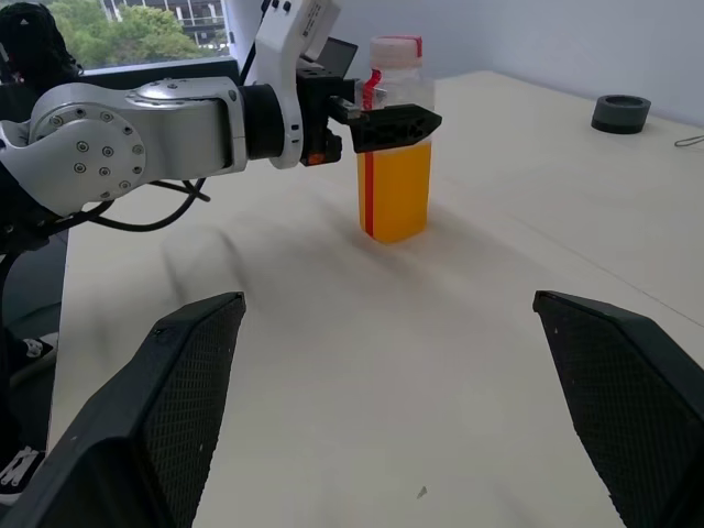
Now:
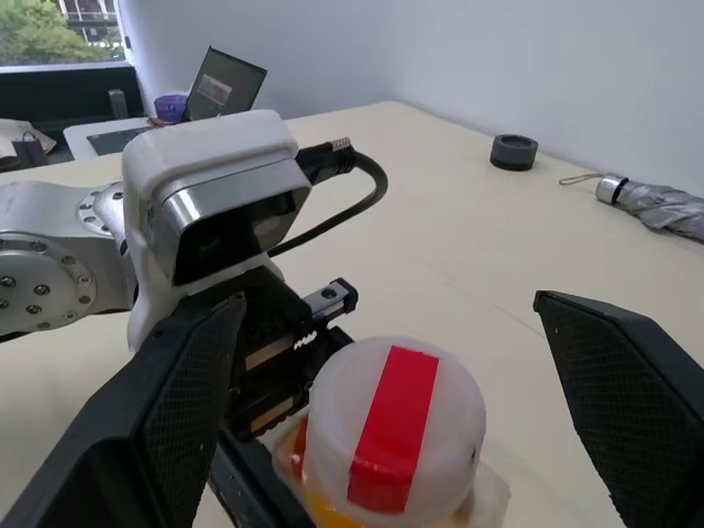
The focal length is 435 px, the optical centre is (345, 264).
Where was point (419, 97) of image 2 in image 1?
[515, 67]
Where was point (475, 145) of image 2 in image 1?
[578, 111]
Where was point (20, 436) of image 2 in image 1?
[136, 332]
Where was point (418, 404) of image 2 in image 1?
moved
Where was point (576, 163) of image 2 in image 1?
[696, 125]
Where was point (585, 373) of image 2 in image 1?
on the gripper
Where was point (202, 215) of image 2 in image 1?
moved
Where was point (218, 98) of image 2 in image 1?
hidden
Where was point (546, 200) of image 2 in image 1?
[657, 161]
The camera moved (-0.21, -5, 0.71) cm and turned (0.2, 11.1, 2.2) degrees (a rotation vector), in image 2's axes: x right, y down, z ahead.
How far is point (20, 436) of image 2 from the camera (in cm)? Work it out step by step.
In image 1: (136, 332)
Lens distortion: small
Corrected for the turn = (136, 332) rotated by (-0.2, -11.1, -2.2) degrees = (23, 353)
Parallax in y = 353 - 436 = -83 px
Pixels from centre = 353 - 264 = 89 px
Depth = (focal length · move down - pixels from centre · move ahead) / parallax = (435 · (-5) - 89 · 0.71) / (-83) = (-2175 - 63.19) / (-83) = -2238.19 / (-83) = 27.0 cm
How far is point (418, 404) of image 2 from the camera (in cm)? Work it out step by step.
In image 1: it moved, so can't triangulate
Depth ≈ 11.0 cm
